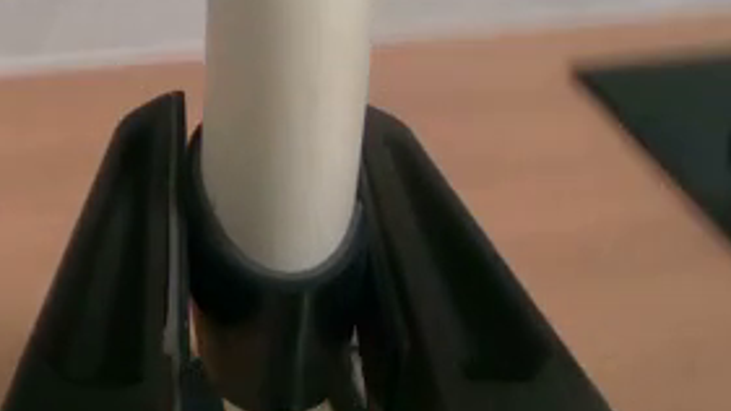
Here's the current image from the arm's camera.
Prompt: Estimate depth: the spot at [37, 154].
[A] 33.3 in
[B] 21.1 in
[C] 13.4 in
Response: B

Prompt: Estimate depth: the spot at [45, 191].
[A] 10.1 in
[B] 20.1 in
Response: B

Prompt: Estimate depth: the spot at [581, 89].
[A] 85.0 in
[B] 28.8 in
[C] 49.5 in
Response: B

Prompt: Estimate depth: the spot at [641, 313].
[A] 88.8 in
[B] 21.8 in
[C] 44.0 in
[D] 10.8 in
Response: B

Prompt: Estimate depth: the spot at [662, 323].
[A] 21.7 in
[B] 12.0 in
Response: A

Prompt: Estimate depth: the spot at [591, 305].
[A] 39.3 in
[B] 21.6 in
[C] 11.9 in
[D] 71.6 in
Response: B

